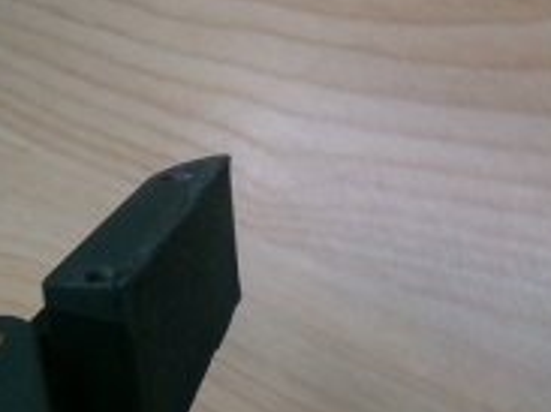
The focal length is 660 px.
sensor-to-surface at column 79, row 106 distance	6.8 inches
sensor-to-surface at column 432, row 251 distance	5.0 inches
sensor-to-surface at column 540, row 350 distance	4.4 inches
sensor-to-surface at column 200, row 151 distance	6.1 inches
sensor-to-surface at column 158, row 317 distance	3.0 inches
sensor-to-surface at column 323, row 112 distance	5.8 inches
Distance (the surface at column 158, row 317, the surface at column 79, row 106)	4.3 inches
